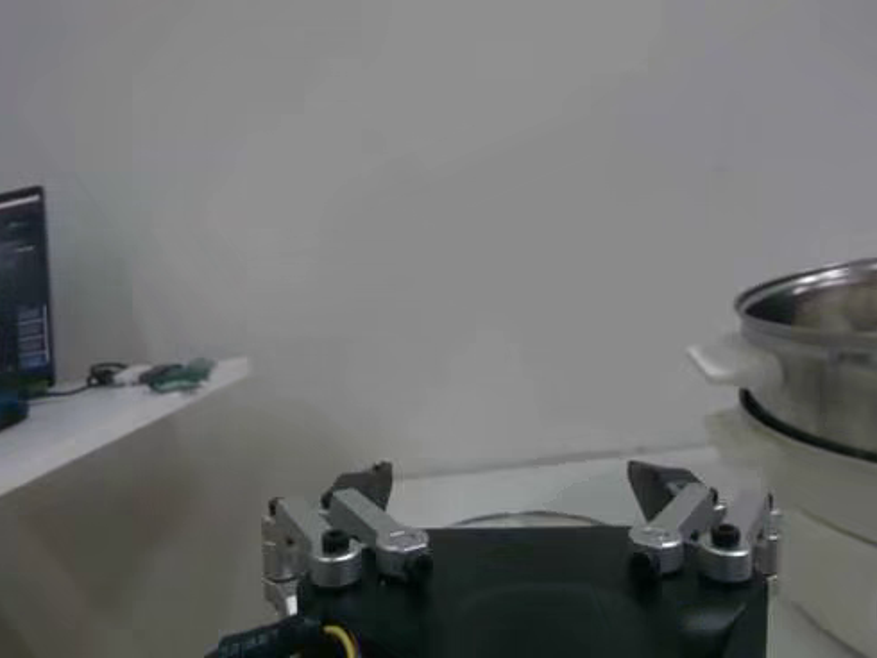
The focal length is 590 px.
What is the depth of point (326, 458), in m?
0.818
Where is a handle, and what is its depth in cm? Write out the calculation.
Pixel: (740, 367)
Edge pixels: (693, 361), (779, 361)
Size in pixels = 779 - 693 = 86 px
Real size: about 5.6 cm
Distance = focal length * real size / size in pixels = 590 * 5.6 / 86 = 38.4 cm
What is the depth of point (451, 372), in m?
0.759
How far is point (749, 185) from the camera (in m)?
0.652
